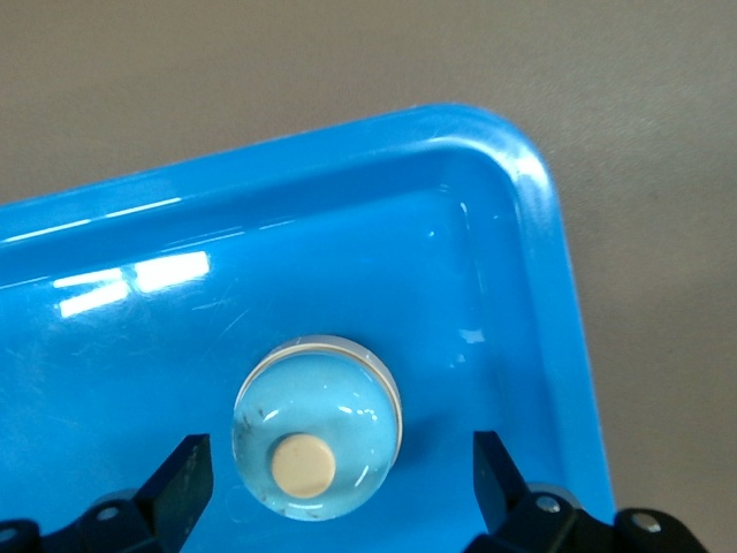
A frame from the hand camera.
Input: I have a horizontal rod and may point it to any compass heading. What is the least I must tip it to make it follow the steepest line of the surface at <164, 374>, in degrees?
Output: Approx. 0°
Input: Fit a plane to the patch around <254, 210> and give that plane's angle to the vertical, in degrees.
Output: Approx. 16°
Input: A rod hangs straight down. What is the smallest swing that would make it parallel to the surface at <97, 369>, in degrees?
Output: Approx. 89°
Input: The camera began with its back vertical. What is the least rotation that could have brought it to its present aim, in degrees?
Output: Approx. 85°
